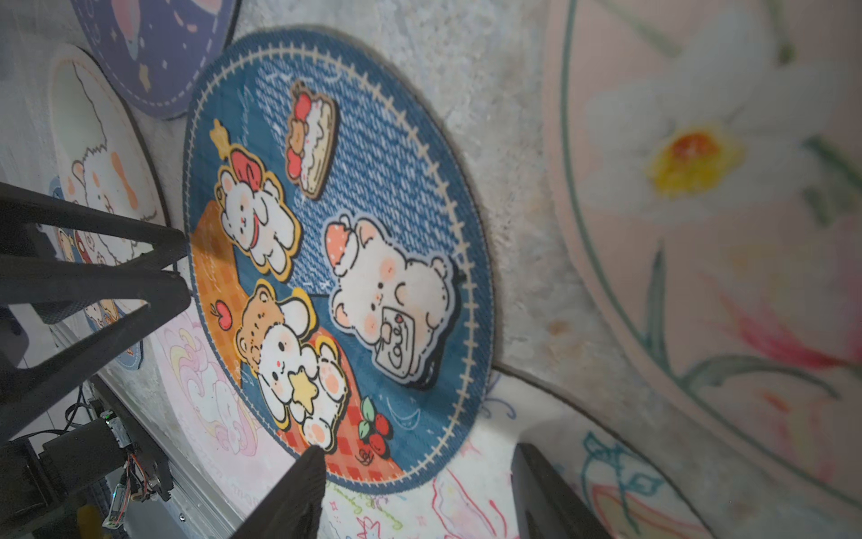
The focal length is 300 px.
To get to the purple coaster at pixel (157, 41), must the blue coaster at pixel (342, 266) move right or left in the picture?
Answer:
left
Which direction on screen, down or up, brings the blue coaster at pixel (342, 266) to the purple coaster at pixel (157, 41)?
Answer:
up
